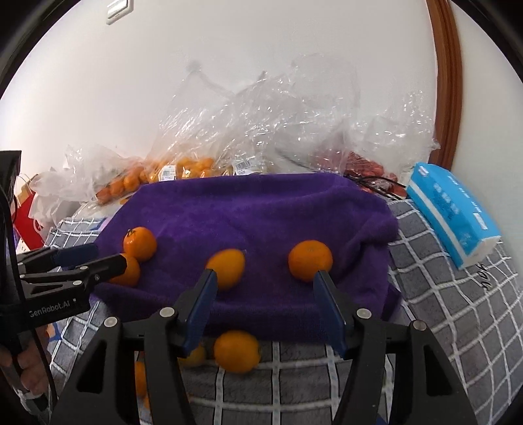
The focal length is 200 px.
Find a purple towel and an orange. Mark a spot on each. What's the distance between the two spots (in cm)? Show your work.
Purple towel: at (260, 216), depth ≈ 26.2 cm
Orange: at (309, 257), depth ≈ 17.1 cm
Difference in the image plane ≈ 5.9 cm
Depth difference = 26.2 - 17.1 = 9.1 cm
Total distance = √(difference in the image plane² + depth difference²) = √(5.9² + 9.1²) = 10.8 cm
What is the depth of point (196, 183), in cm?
30.1
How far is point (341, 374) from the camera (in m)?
0.11
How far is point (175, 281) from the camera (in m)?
0.19
